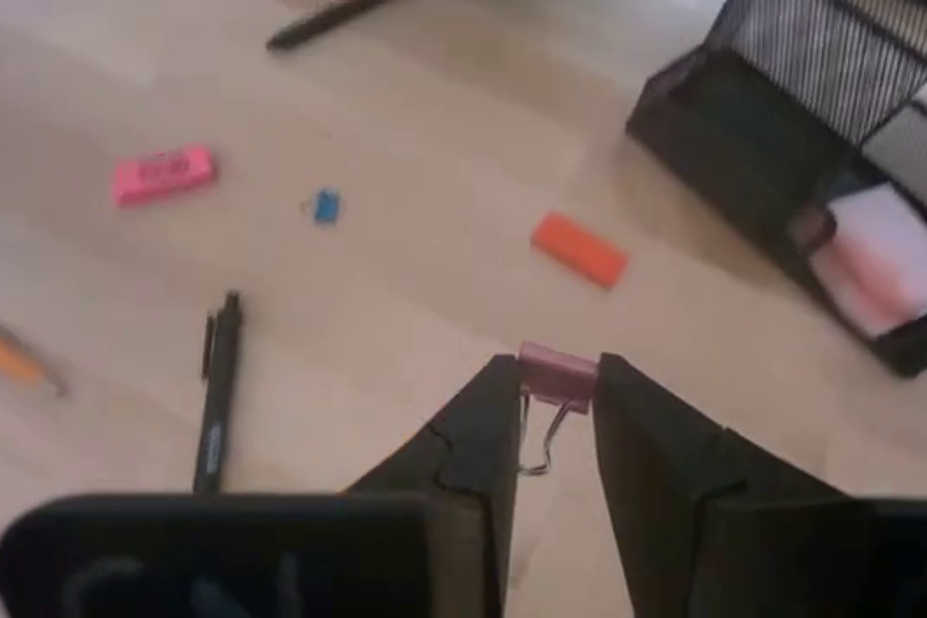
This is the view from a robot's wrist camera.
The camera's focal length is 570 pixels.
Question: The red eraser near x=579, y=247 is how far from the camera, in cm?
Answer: Approximately 30.3 cm

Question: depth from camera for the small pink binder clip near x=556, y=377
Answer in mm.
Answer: Approximately 104 mm

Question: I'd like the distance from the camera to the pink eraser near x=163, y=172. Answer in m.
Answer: Approximately 0.293 m

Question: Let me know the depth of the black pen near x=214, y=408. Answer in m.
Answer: Approximately 0.247 m

